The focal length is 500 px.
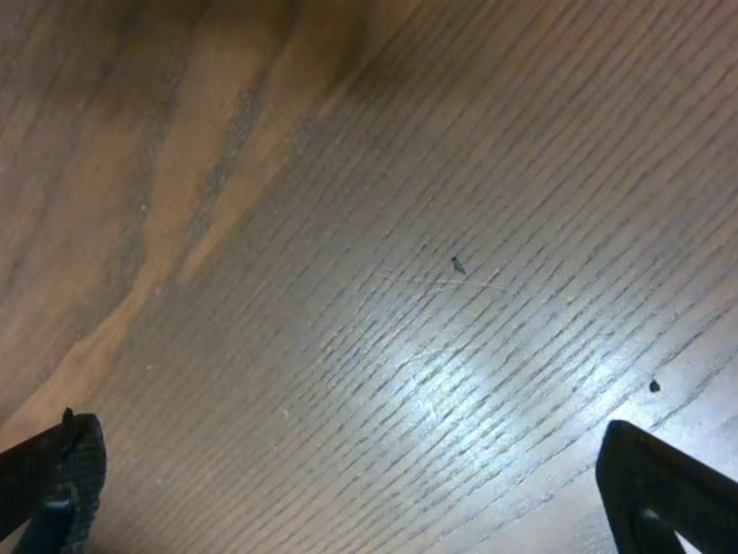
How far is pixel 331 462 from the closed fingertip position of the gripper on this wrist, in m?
0.11

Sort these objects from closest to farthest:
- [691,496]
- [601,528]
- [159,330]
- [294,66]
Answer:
[691,496] → [294,66] → [159,330] → [601,528]

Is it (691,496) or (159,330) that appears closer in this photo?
(691,496)

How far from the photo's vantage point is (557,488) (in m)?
0.20

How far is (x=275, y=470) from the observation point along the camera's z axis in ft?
0.67

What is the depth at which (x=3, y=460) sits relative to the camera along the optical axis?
7.0cm

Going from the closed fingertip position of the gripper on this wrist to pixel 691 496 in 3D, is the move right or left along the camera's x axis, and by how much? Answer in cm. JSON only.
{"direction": "right", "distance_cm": 5.0}

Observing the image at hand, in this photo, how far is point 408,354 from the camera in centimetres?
18.3

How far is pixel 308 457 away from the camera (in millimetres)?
201

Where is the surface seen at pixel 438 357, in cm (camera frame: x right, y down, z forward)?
(2.5, 2.9, 18.3)

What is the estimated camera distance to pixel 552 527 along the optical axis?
206 millimetres

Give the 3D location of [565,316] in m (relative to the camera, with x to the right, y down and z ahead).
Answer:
(0.068, 0.014, 0.175)

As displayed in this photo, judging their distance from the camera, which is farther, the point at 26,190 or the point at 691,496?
the point at 26,190

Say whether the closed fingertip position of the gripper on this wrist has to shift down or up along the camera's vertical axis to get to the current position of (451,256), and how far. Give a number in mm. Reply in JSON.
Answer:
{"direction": "up", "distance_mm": 41}

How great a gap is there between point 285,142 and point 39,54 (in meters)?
0.08

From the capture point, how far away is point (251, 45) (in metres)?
0.15

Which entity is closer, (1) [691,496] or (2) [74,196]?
(1) [691,496]

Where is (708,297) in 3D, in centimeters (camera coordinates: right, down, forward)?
(11.4, 0.7, 17.0)

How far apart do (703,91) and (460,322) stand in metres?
0.10

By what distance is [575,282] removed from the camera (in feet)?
0.56

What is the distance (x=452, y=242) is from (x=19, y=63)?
152mm

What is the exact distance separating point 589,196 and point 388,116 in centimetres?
6.9

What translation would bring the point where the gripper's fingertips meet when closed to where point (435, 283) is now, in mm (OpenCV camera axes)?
(27, -32, 78)

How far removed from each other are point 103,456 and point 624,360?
166 millimetres

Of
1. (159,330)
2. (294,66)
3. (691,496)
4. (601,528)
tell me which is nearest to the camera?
(691,496)

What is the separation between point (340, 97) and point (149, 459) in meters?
0.16

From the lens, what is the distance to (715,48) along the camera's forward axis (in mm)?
146
